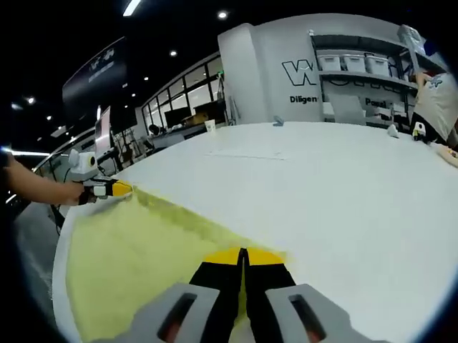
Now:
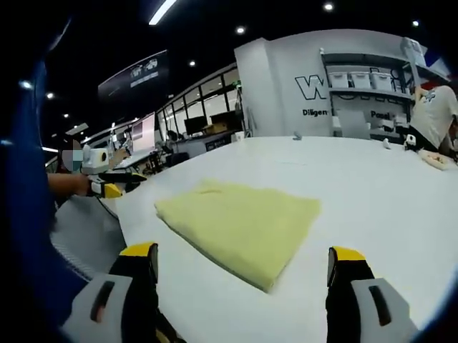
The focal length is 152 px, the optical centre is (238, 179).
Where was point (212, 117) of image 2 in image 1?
[195, 108]
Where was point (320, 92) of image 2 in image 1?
[309, 78]
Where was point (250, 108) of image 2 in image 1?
[233, 97]
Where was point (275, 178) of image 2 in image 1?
[219, 187]
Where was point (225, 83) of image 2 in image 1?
[209, 73]
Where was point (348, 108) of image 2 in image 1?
[340, 94]
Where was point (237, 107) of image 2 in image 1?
[219, 96]
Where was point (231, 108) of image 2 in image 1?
[215, 98]
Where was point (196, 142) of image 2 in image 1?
[175, 135]
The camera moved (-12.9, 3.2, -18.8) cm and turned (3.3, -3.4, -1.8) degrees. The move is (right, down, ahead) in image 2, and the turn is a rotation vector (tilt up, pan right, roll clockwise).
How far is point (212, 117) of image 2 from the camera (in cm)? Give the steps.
Same point in image 1: (195, 108)
Lens distortion: too large to triangulate
Depth ≈ 404.1 cm
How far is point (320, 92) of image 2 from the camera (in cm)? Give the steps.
Same point in image 1: (309, 78)
Lens distortion: too large to triangulate
Depth ≈ 202.7 cm
